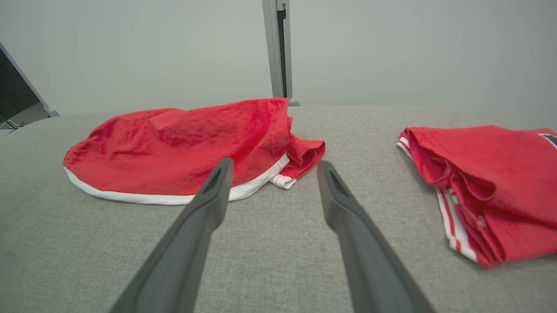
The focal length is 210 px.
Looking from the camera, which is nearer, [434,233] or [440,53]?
[434,233]

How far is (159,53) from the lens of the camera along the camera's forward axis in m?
0.647

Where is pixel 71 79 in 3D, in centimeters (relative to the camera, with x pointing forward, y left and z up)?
(75.5, 75.9, 27.0)

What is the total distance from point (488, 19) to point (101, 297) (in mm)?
830

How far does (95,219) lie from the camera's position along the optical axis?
0.716 feet

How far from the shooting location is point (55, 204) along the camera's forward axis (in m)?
0.242

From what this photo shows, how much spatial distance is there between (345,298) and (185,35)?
0.706m

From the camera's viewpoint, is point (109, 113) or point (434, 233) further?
point (109, 113)

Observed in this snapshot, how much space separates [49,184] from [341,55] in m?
0.647

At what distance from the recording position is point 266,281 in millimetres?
161

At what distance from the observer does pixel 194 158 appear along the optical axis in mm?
236

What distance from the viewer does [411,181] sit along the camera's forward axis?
8.77 inches

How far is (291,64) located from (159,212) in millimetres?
533

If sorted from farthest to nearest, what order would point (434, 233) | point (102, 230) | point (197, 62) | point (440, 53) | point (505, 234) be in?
point (197, 62), point (440, 53), point (102, 230), point (434, 233), point (505, 234)

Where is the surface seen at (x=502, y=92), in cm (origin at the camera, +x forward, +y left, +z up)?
(56.0, -62.8, 16.8)

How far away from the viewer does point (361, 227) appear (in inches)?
2.72

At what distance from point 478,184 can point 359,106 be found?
25.0cm

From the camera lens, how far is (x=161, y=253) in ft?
0.197

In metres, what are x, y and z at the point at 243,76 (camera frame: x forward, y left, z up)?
(0.654, 0.102, 0.235)

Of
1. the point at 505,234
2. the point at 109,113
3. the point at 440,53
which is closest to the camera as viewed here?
the point at 505,234

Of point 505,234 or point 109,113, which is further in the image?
point 109,113

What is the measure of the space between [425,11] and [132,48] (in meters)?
0.819

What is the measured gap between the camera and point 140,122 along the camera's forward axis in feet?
0.910
